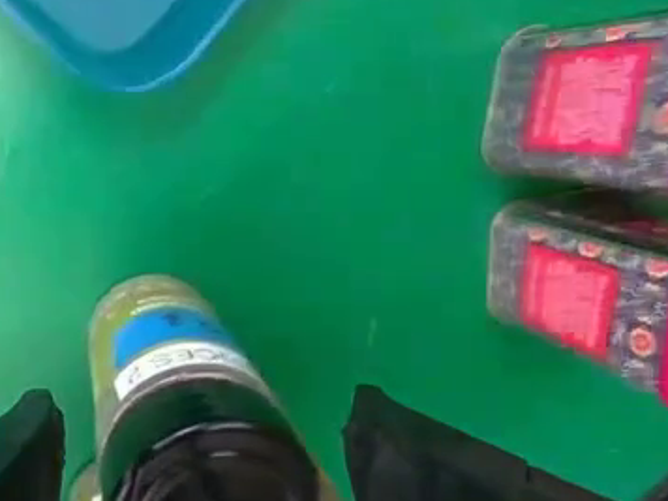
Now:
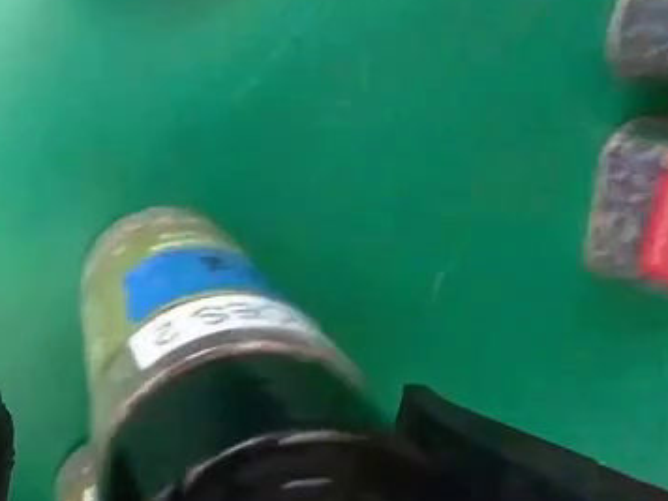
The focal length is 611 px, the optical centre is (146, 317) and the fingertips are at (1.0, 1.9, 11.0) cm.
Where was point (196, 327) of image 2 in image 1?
[153, 367]
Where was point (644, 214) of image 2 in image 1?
[519, 276]
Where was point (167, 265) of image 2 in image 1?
[140, 324]
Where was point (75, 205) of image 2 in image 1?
[82, 269]
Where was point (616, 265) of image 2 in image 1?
[509, 315]
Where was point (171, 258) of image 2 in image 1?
[143, 318]
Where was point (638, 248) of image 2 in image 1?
[519, 302]
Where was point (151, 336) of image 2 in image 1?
[125, 377]
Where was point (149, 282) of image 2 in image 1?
[127, 337]
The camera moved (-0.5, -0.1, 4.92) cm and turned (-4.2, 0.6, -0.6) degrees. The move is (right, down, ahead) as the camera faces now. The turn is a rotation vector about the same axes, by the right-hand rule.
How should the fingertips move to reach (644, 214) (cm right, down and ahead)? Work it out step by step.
In image 1: (519, 276)
Lens distortion: small
With the camera's turn undone = (519, 276) rotated by (4.2, -0.6, 0.6) degrees = (514, 235)
Disparity in x = 514 − 644 = -130 px
Pixels from centre = 514 − 146 = 368 px
Depth = (focal length × move right − pixels from centre × move ahead) / disparity = (611 × (-0.5) − 368 × 4.92) / (-130) = (-305.5 − 1810.56) / (-130) = -2116.06 / (-130) = 16.3 cm
Right of the camera ≈ 13.5 cm
Down from the camera ≈ -2.8 cm
From the fingertips = (right, down, depth) − fingertips = (13.5, -2.8, 16.3) − (1.0, 1.9, 11.0) = (12.5, -4.7, 5.3) cm
Between the fingers? no
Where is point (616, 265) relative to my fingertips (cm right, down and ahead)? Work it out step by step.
In image 1: (509, 315)
Lens distortion: small
With the camera's turn undone = (509, 315) rotated by (4.2, -0.6, 0.6) degrees = (502, 274)
Disparity in x = 502 − 616 = -114 px
Pixels from centre = 502 − 146 = 356 px
Depth = (focal length × move right − pixels from centre × move ahead) / disparity = (611 × (-0.5) − 356 × 4.92) / (-114) = (-305.5 − 1751.52) / (-114) = -2057.02 / (-114) = 18.0 cm
Right of the camera ≈ 14.0 cm
Down from the camera ≈ -1.6 cm
From the fingertips = (right, down, depth) − fingertips = (14.0, -1.6, 18.0) − (1.0, 1.9, 11.0) = (13.0, -3.5, 7.0) cm
Between the fingers? no
